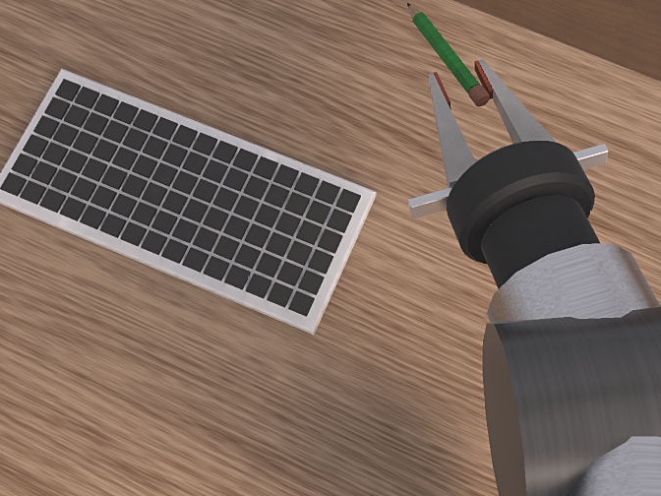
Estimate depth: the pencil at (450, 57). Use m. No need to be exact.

Roughly 0.51 m from the viewpoint.

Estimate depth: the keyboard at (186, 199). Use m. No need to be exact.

Roughly 0.72 m from the viewpoint.

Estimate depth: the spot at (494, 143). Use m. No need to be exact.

Roughly 0.74 m from the viewpoint.

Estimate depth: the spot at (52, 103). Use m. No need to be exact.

Roughly 0.75 m from the viewpoint.

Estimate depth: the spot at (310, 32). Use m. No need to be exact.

Roughly 0.78 m from the viewpoint.

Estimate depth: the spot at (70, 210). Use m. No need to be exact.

Roughly 0.72 m from the viewpoint.

